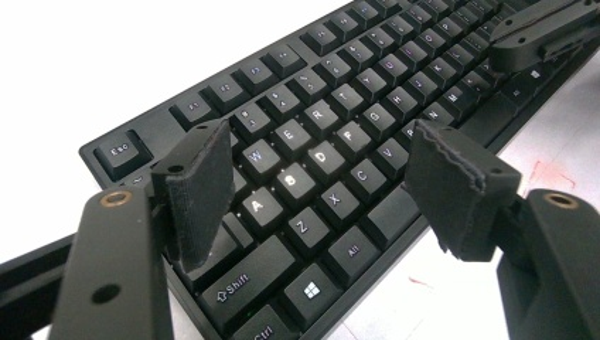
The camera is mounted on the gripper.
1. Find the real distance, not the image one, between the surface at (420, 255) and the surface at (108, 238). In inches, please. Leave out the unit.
5.3
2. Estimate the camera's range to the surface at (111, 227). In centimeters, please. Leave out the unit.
6.6
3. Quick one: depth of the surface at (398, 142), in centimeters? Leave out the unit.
15.7
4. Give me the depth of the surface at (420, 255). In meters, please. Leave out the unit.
0.150
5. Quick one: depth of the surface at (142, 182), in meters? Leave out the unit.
0.129
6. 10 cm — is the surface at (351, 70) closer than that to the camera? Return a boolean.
False
